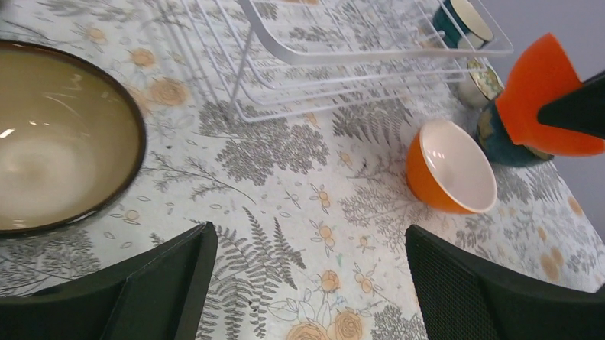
What is the depth gap between the gripper fingertips and the held bowl seen at x=541, y=95, along the approach direction only?
a. 27 cm
b. 14 cm
b
How distant is the dark brown bowl seen at x=49, y=145 from the gripper fingertips?
a. 30 cm
b. 6 cm
c. 11 cm
d. 18 cm
d
